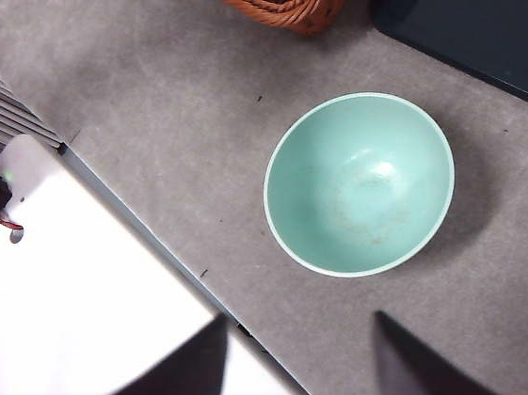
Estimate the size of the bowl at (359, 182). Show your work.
Actual span ≈ 12.1 cm
Edges: (264, 185), (454, 185)
Apparent span = 454 − 264 = 190 px
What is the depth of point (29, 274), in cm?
41.2
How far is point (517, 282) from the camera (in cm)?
26.6
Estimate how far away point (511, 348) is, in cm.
25.9
